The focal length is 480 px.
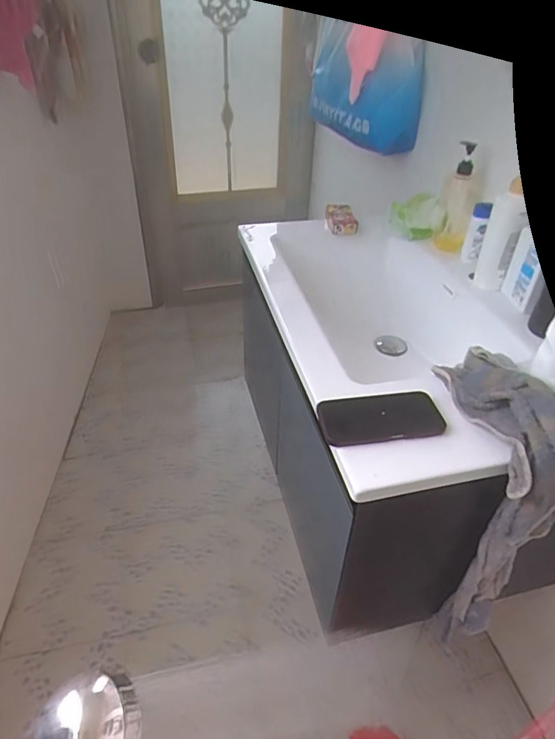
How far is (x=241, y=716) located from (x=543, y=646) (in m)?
0.683

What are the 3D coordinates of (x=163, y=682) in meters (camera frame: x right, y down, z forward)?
(-0.275, 0.753, 1.144)

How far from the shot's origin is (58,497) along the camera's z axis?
4.872 feet

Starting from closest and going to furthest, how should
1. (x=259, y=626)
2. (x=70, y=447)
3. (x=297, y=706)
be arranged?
(x=297, y=706), (x=259, y=626), (x=70, y=447)

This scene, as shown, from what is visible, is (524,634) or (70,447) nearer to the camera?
(524,634)

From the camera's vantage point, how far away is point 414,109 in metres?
1.224

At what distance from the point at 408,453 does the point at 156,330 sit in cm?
173.2

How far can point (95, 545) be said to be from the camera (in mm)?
1391

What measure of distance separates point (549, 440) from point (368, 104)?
0.942 m

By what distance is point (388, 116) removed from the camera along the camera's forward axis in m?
1.180

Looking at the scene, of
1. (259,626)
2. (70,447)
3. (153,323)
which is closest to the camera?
(259,626)

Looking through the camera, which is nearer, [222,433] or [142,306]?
[222,433]

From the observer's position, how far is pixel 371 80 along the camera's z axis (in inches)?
45.60

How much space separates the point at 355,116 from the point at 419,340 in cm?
62.7

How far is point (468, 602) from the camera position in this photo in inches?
31.61

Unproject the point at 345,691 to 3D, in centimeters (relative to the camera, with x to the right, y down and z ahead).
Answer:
(16.3, 77.1, 113.9)

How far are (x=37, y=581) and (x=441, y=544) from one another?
109.9cm

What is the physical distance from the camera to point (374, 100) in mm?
1146

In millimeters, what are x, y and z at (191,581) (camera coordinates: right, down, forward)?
(-238, 588, 1320)

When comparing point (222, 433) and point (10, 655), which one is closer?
point (10, 655)

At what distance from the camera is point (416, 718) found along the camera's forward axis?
109.0 cm

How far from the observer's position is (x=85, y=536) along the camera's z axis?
141.0 cm

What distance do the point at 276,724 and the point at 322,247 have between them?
1.109 metres
